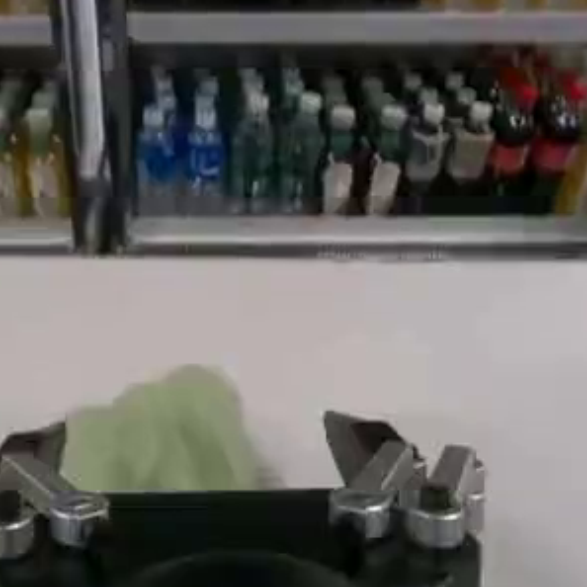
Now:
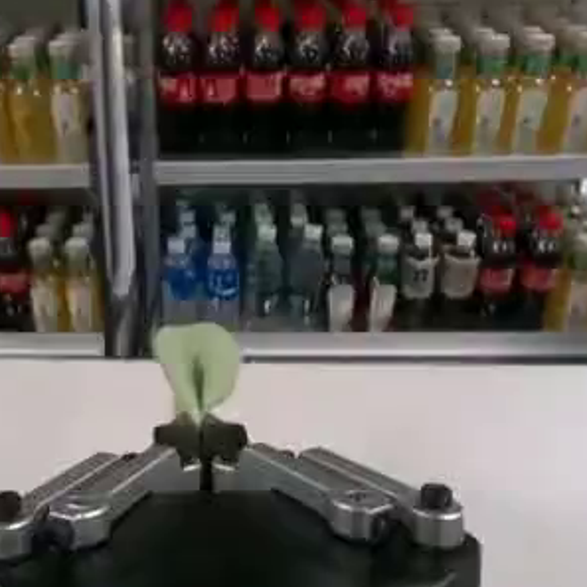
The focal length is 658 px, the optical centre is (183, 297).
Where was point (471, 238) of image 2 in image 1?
[486, 110]
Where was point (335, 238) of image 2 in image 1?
[334, 109]
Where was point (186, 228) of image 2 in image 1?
[164, 97]
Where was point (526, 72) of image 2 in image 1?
out of view
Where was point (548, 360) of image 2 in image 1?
[557, 248]
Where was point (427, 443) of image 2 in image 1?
[551, 372]
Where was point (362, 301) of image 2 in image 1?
[361, 182]
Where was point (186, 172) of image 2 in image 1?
[165, 28]
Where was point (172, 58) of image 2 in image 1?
out of view
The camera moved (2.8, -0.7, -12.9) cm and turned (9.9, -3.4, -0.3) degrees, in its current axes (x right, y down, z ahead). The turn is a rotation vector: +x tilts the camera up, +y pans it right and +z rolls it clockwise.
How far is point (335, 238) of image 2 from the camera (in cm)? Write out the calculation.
Same point in image 1: (334, 109)
Lens distortion: small
Without the rotation = (334, 109) rotated by (-9.9, 3.4, 0.3) degrees = (371, 226)
Disparity in x = 371 - 335 = 36 px
Pixels from centre = 371 - 183 = 188 px
Depth = (focal length × move right - pixels from centre × move ahead) / disparity = (658 × 2.8 - 188 × (-12.9)) / 36 = (1842.4 - (-2425.2)) / 36 = 4267.6 / 36 = 118.5 cm
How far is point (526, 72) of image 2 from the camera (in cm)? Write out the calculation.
Same point in image 1: out of view, so can't triangulate
Depth by eye ≈ 103.7 cm
